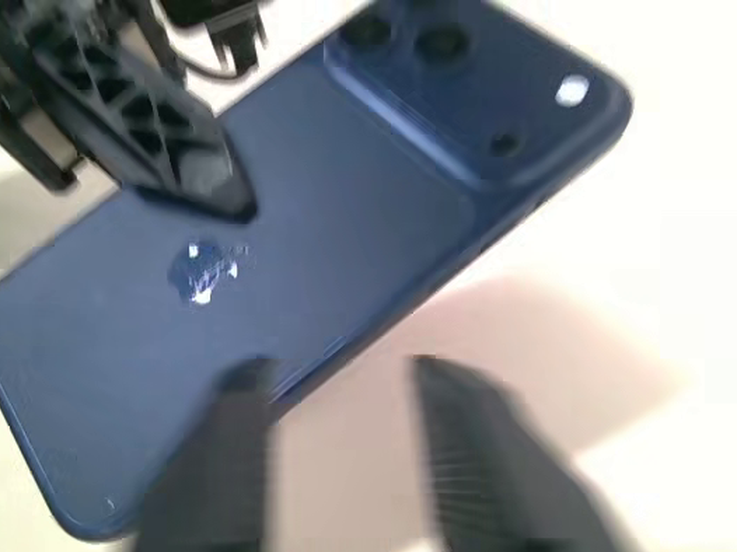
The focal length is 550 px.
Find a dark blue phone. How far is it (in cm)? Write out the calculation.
Location: (415, 133)
Edge pixels: (17, 438), (550, 39)
Size in pixels = √((550 - 17)² + (438 - 39)²) = 666 px
Actual size ≈ 15.3 cm
Distance = focal length × actual size / size in pixels = 550 × 15.3 / 666 = 12.6 cm
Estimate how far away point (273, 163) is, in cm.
13.3
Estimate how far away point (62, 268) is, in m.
0.134
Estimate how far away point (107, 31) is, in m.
0.155
